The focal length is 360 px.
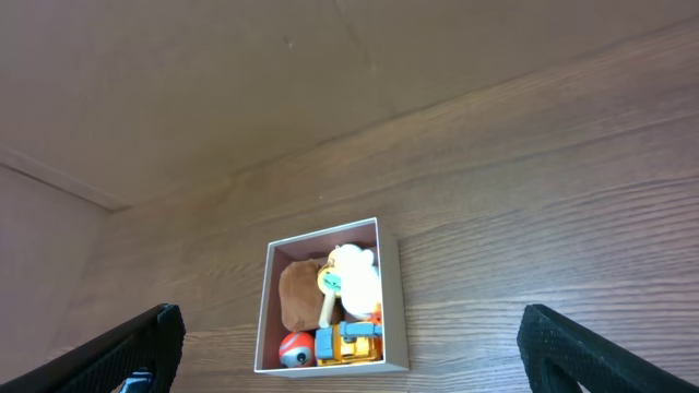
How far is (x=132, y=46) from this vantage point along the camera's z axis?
0.578 m

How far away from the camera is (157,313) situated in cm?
8.6

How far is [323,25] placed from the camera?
0.546 meters

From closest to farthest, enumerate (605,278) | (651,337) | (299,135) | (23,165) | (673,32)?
(651,337) → (605,278) → (673,32) → (299,135) → (23,165)

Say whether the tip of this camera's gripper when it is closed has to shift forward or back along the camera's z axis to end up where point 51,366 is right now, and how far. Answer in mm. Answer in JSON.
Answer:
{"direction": "back", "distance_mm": 33}

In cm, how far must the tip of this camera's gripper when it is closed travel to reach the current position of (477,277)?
44.7

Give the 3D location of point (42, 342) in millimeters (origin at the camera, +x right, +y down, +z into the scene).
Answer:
(-747, 362, 863)

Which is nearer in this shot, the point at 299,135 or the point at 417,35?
the point at 417,35

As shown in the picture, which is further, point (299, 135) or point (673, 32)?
point (299, 135)

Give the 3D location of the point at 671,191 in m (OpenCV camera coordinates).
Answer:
(0.407, -0.004, 0.439)

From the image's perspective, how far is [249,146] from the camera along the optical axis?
0.799 m

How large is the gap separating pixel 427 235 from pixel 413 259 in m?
0.045

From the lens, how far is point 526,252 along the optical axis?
0.481m

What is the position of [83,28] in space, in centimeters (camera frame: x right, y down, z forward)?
(-41.3, -26.1, 55.1)

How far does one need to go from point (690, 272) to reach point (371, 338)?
14.68 inches

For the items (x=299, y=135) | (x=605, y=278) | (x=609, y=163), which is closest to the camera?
(x=605, y=278)

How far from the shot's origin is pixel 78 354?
6.6cm

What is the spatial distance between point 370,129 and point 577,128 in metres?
0.365

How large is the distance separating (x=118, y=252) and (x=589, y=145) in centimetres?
108.9

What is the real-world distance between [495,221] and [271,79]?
0.448 metres

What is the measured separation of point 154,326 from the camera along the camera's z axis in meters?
0.083

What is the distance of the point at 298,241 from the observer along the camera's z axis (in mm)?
577

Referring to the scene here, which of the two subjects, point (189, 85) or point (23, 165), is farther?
point (23, 165)

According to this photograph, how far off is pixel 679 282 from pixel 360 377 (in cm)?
40.1

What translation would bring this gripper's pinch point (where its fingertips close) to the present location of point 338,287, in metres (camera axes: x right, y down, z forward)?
(-0.012, 0.102, 0.428)

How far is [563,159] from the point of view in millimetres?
521

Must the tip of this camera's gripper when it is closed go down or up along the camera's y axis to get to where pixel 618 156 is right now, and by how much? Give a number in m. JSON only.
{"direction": "up", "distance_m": 0.088}
